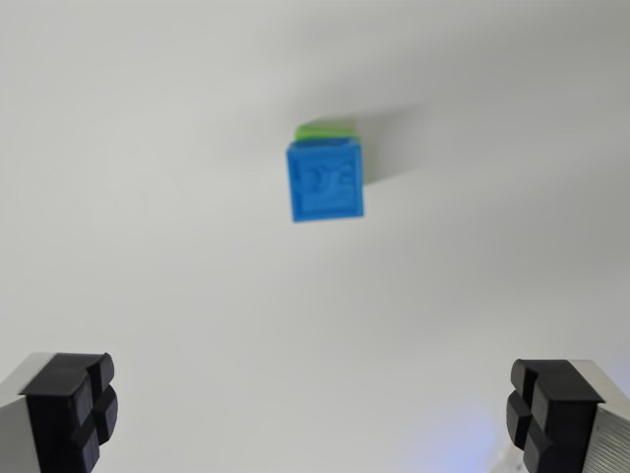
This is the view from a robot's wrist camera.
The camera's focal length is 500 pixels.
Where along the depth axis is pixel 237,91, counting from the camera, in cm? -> 44 cm.
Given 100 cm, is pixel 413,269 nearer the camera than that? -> Yes.
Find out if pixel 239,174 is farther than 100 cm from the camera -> No.
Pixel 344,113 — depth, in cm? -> 45 cm.
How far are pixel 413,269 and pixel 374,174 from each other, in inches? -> 4 in.
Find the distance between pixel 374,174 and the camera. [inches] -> 18 in.
